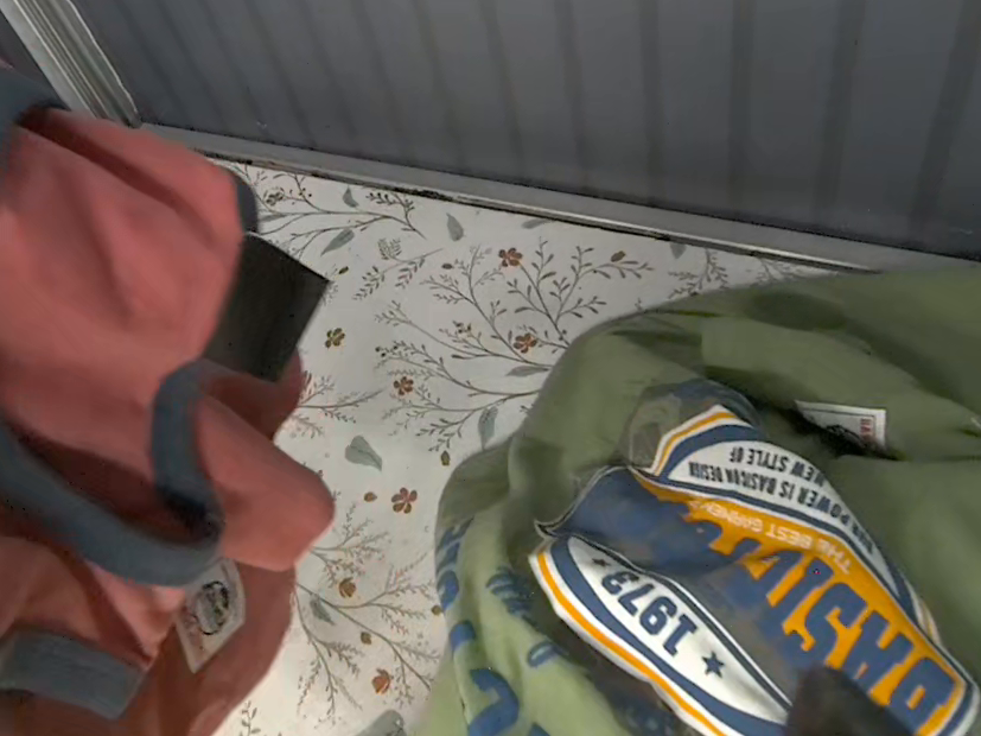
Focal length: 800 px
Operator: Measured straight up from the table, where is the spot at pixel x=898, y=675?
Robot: Measured up from the table, the spot at pixel x=898, y=675 is at 0.143 m.
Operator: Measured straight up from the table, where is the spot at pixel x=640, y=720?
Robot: Measured up from the table, the spot at pixel x=640, y=720 is at 0.161 m.
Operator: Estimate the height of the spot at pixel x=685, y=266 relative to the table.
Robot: The spot at pixel x=685, y=266 is 0.000 m above the table.
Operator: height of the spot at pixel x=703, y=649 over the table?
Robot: Measured up from the table, the spot at pixel x=703, y=649 is at 0.163 m.
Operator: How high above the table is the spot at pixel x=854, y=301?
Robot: The spot at pixel x=854, y=301 is 0.022 m above the table.
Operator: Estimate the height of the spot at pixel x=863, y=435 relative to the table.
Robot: The spot at pixel x=863, y=435 is 0.107 m above the table.
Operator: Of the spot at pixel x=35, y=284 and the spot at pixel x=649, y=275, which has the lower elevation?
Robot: Of the spot at pixel x=35, y=284 and the spot at pixel x=649, y=275, the spot at pixel x=649, y=275 is lower.
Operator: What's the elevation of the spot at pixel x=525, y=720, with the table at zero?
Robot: Measured up from the table, the spot at pixel x=525, y=720 is at 0.166 m.
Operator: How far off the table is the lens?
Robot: The camera is 0.461 m above the table.
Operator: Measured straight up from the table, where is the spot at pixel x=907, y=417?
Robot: The spot at pixel x=907, y=417 is 0.112 m above the table.
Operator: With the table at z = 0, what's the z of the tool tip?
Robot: To bring its tips level with the table, the hand must descend 0.362 m.
